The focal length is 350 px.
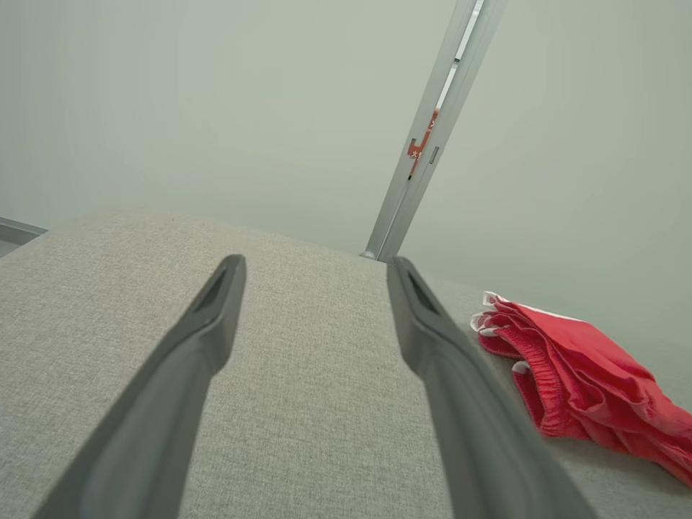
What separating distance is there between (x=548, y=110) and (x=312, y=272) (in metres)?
0.59

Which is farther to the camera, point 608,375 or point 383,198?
point 383,198

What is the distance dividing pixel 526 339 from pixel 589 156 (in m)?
0.59

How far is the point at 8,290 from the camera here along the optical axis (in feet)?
0.84

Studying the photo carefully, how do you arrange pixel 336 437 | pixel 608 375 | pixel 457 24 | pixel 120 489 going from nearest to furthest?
pixel 120 489 → pixel 336 437 → pixel 608 375 → pixel 457 24

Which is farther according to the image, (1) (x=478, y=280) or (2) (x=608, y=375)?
(1) (x=478, y=280)

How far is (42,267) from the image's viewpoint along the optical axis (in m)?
0.29

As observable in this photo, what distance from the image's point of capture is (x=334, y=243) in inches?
31.93

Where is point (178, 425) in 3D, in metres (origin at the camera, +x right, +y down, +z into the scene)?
(-0.030, 0.030, 0.061)

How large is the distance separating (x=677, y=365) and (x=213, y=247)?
2.034ft

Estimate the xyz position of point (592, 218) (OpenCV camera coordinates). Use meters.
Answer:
(0.520, -0.087, 0.792)

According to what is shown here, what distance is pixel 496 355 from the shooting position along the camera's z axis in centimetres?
36.4

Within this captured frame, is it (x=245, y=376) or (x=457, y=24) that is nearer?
(x=245, y=376)

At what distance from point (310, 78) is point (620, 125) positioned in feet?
1.96

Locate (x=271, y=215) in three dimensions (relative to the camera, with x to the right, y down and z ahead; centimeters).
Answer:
(-16.8, -10.0, 77.6)

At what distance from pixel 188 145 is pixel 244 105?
0.15m

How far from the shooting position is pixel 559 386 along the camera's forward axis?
0.28 metres

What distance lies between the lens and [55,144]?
0.69m

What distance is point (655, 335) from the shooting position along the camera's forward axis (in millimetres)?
936

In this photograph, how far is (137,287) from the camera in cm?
29.7

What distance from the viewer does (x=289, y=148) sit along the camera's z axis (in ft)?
2.33

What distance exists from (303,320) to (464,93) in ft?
1.88

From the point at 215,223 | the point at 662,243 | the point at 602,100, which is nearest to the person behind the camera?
the point at 215,223
